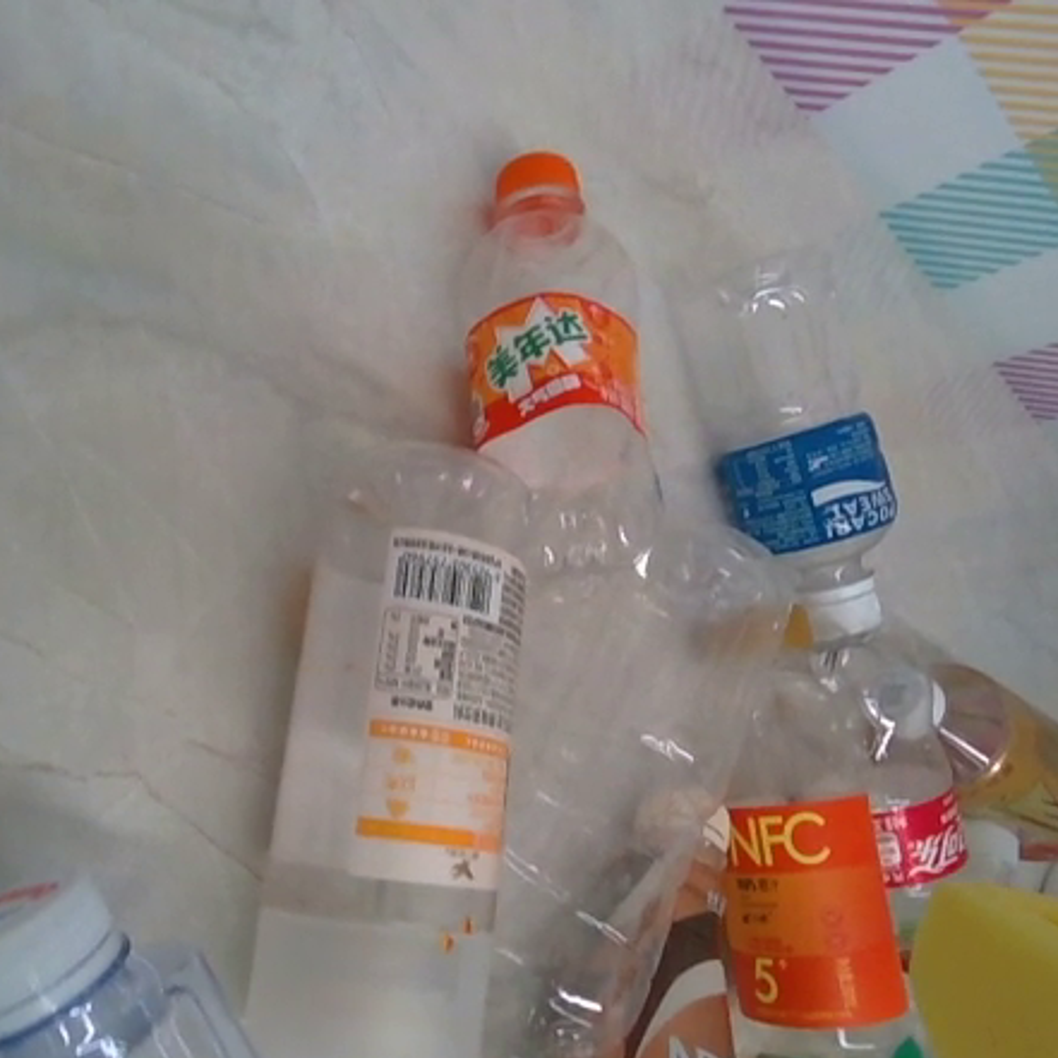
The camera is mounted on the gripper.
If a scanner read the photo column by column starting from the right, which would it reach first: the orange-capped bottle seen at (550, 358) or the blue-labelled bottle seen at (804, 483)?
the blue-labelled bottle
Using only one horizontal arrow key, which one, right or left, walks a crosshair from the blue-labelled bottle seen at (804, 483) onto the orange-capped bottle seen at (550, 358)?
left
